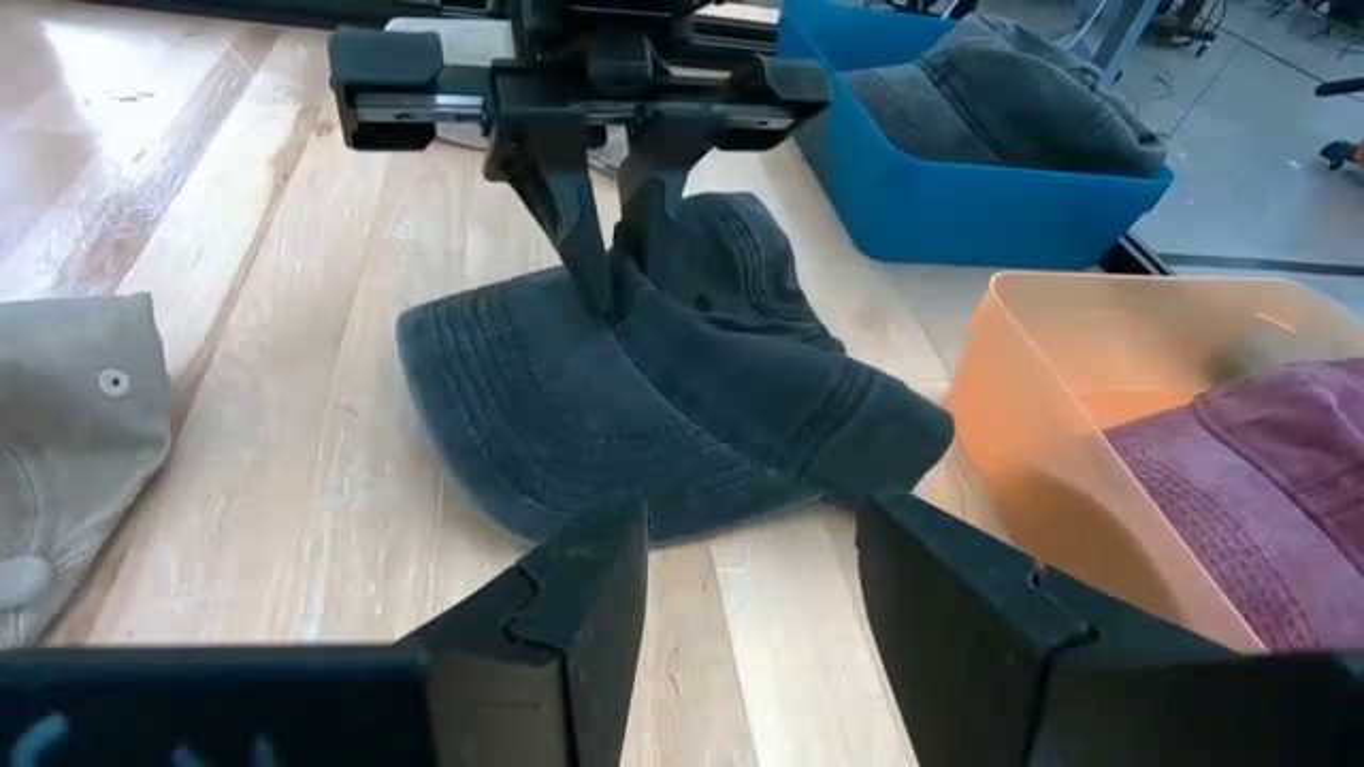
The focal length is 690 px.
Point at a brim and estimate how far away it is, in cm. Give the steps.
Location: (565, 444)
Edges: (425, 305), (691, 535)
Span in the image = sqrt((691 - 425)**2 + (535 - 305)**2) = 352 px
True span ~ 13.3 cm
Depth = focal length * true span / span in the image = 690 * 13.3 / 352 = 26.1 cm
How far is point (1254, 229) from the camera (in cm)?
262.6
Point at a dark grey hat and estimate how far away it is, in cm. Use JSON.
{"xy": [1002, 103], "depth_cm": 43.5}
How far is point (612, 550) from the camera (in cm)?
8.0
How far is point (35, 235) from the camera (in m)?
0.303
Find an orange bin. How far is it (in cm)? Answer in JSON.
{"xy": [1096, 348], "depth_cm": 33.0}
